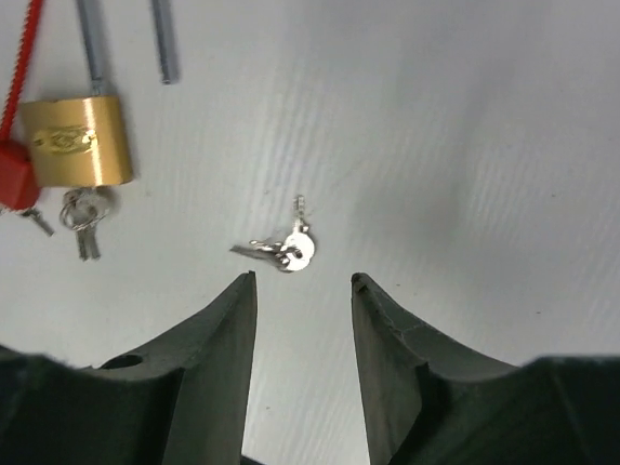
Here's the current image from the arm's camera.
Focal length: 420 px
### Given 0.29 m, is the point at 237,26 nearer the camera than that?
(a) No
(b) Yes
b

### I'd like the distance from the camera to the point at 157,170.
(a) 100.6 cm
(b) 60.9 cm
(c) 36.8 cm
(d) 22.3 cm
d

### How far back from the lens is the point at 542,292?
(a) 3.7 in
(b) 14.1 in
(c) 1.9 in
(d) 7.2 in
d

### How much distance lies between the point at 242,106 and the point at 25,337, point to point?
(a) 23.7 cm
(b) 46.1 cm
a

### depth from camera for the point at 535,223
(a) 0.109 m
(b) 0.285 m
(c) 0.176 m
c

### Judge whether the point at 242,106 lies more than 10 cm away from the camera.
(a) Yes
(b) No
a

